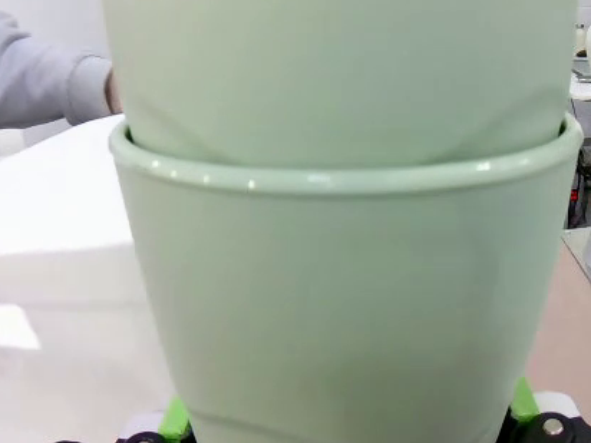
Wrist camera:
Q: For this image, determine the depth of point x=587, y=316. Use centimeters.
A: About 45.5 centimeters
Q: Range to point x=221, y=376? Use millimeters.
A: About 80 millimeters
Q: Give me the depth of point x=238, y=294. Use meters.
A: About 0.070 meters
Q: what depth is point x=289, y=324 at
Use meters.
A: About 0.070 meters
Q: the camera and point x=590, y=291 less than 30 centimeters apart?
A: No
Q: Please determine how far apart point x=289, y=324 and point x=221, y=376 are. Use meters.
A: About 0.019 meters
